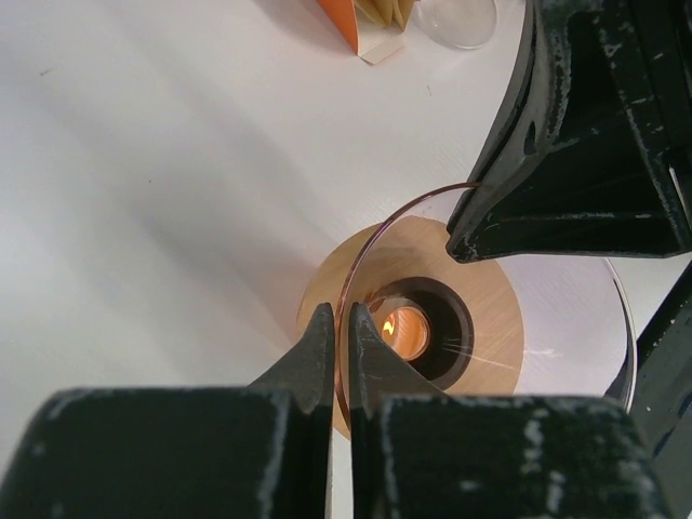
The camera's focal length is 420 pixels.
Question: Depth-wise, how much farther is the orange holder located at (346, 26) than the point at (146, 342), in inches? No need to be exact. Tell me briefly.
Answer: The gap is 2 in.

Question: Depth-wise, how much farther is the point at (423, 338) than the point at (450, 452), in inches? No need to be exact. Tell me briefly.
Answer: The gap is 7 in.

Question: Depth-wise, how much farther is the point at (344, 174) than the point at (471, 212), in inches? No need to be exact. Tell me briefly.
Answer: The gap is 8 in.

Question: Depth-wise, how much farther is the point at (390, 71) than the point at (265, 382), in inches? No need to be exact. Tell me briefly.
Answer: The gap is 12 in.

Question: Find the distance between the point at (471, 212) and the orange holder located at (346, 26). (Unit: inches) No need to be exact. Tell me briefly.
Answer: approx 11 in

